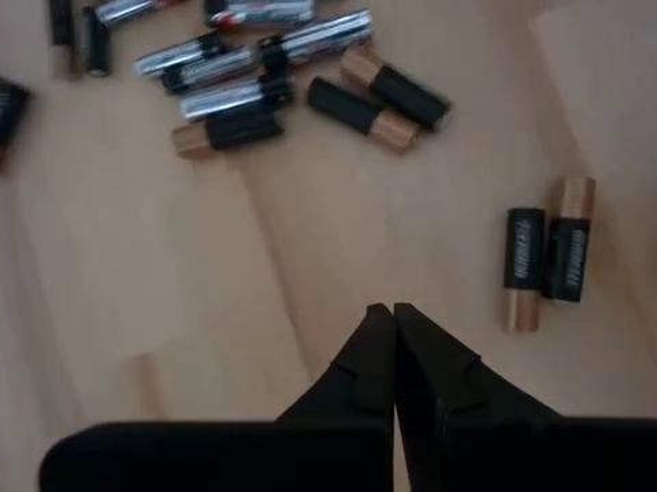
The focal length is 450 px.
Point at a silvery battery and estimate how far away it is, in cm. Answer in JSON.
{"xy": [192, 75], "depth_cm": 19.7}
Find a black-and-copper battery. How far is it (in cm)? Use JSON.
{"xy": [411, 100], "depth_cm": 17.8}
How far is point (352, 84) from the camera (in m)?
0.192
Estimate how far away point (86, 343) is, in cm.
21.1
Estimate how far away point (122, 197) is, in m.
0.209
